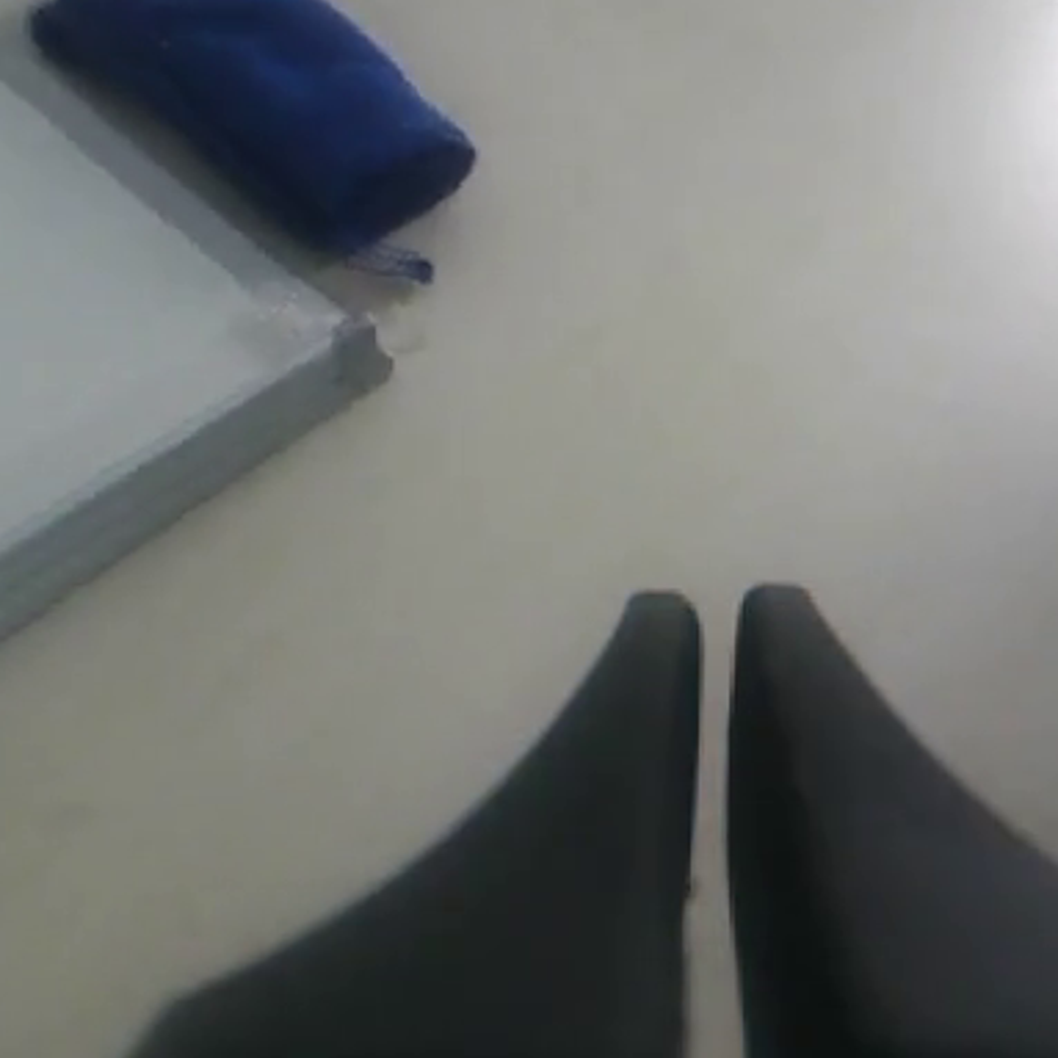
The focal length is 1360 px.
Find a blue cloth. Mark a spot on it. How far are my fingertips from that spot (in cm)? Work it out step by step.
Where the fingertips would meet: pixel (743, 751), depth ~ 12.0 cm
Blue cloth: pixel (172, 9), depth ~ 46.4 cm
Forward = object depth - fingertip depth = 46.4 - 12.0 = 34.4 cm
Right of the fingertips ~ -18.8 cm
Down from the fingertips ~ -16.0 cm
Total distance = sqrt(forward**2 + right**2 + down**2) = sqrt(34.4**2 + (-18.8)**2 + (-16.0)**2) = 42.3 cm
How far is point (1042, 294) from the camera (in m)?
0.580
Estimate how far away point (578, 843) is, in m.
0.074
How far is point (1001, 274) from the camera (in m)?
0.580
